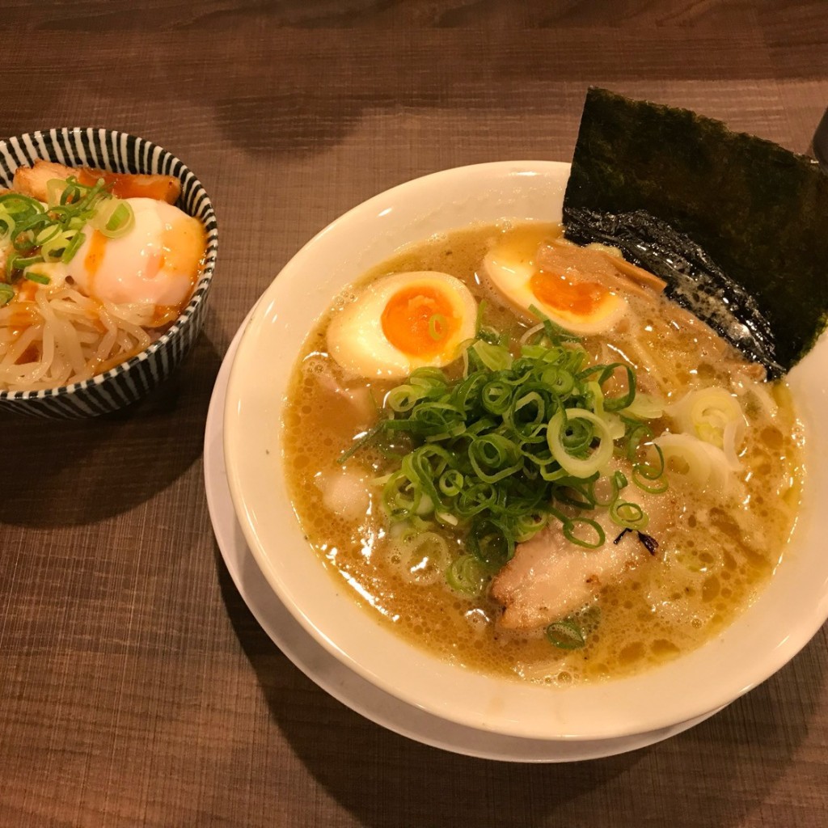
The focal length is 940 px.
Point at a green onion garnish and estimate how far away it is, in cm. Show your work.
Location: (512, 445)
Opposite edges: (340, 459), (648, 435)
Size in pixels = √((648 − 340)² + (459 − 435)²) = 309 px
Physical size ≈ 9.5 cm
Distance = focal length × physical size / size in pixels = 940 × 9.5 / 309 = 28.9 cm
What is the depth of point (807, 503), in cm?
29.7
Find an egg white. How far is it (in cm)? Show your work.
Location: (370, 337)
Opposite edges: (329, 352), (473, 297)
Size in pixels = √((473 − 329)² + (352 − 297)²) = 154 px
Physical size ≈ 5.3 cm
Distance = focal length × physical size / size in pixels = 940 × 5.3 / 154 = 32.4 cm
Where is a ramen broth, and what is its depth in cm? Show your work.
Location: (627, 606)
Opposite edges: (287, 460), (792, 522)
Size in pixels = √((792 − 287)² + (522 − 460)²) = 509 px
Physical size ≈ 15.9 cm
Distance = focal length × physical size / size in pixels = 940 × 15.9 / 509 = 29.4 cm
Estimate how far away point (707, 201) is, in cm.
31.3
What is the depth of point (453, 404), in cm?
29.1
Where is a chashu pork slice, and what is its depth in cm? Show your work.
Location: (574, 566)
Opposite edges: (503, 606), (678, 507)
Size in pixels = √((678 − 503)² + (606 − 507)²) = 201 px
Physical size ≈ 6.1 cm
Distance = focal length × physical size / size in pixels = 940 × 6.1 / 201 = 28.5 cm
